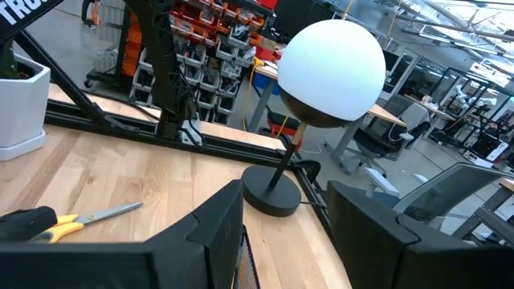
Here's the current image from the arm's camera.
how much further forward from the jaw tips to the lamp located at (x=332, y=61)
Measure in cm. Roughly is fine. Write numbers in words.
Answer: thirty-six centimetres
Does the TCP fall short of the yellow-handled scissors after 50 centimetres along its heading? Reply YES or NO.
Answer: NO
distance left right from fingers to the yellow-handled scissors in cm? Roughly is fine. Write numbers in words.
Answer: twenty-eight centimetres left
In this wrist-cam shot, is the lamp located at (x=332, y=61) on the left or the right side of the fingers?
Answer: right
